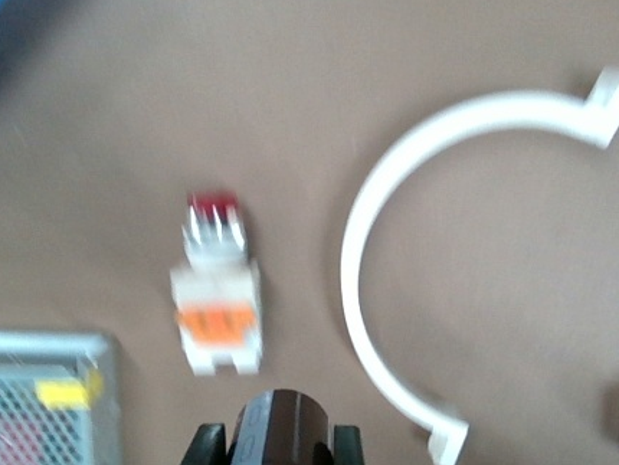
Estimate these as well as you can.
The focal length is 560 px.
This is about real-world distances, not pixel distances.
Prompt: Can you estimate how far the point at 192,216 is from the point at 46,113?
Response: It's about 9.0 cm.

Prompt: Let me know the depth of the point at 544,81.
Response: It's 26.0 cm away.

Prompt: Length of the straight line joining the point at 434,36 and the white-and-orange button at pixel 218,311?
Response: 15.9 cm or so.

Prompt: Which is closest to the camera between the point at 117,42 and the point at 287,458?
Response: The point at 287,458 is nearer the lens.

